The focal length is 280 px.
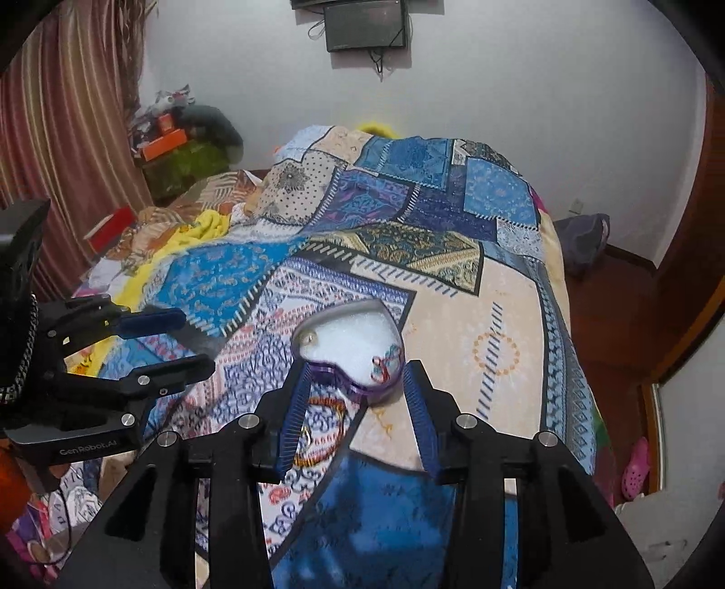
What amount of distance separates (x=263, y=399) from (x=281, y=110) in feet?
5.763

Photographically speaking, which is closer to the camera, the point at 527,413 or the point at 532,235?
the point at 527,413

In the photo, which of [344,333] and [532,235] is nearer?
[344,333]

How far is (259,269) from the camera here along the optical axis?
1.242 ft

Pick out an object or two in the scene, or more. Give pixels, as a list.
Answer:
- red cord bracelet (324, 430)
- wooden floor (607, 298)
- wall screen (364, 25)

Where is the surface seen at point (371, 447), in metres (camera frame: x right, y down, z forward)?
(0.014, 0.116, 0.198)

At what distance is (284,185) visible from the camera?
63.8cm

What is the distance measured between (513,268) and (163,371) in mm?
418

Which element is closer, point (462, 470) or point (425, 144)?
point (462, 470)

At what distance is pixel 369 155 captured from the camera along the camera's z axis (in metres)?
0.727

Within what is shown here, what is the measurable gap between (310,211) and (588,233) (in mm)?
1353

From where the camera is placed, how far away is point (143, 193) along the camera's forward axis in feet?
4.651

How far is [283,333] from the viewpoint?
282 millimetres

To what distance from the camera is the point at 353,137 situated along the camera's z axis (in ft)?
2.494

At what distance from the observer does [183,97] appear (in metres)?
1.216

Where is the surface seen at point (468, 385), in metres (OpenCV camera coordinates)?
(0.110, 0.082, 0.242)

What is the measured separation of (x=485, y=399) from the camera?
230mm

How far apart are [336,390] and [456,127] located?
1453 millimetres
